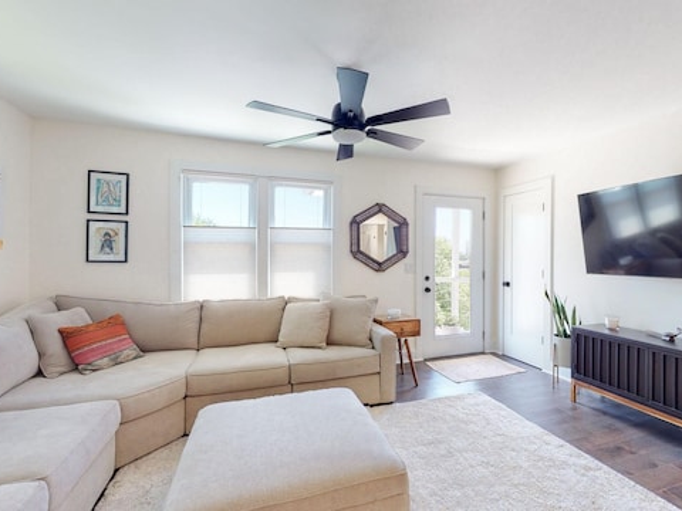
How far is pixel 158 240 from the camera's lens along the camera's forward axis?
3.63 metres

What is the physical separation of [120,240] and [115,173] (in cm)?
63

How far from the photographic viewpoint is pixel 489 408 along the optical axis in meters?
2.99

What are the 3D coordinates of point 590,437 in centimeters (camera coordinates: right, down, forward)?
(183, 134, 248)

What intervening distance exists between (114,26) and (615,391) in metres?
4.18

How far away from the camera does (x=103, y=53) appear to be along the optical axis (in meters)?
2.21

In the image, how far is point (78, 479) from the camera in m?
1.74

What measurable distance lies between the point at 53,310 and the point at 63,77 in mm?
1798

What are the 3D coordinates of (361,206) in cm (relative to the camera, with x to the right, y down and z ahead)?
(26, -58, 421)

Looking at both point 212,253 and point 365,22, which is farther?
point 212,253

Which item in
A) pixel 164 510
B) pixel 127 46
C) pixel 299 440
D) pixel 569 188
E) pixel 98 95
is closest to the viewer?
pixel 164 510

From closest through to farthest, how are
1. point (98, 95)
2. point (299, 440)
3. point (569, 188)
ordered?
point (299, 440)
point (98, 95)
point (569, 188)

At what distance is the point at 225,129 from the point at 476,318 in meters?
3.73

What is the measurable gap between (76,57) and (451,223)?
12.7 ft

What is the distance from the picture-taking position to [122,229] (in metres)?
3.54

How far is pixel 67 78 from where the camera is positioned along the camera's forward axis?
2565mm

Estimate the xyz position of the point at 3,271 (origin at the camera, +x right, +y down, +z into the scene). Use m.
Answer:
(-2.68, 0.13, 3.04)

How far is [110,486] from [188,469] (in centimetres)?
103

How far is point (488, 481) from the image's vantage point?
203cm

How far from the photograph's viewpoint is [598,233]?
309 centimetres

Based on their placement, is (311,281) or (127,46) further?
(311,281)

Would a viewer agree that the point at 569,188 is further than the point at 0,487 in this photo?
Yes

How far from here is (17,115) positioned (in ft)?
10.4
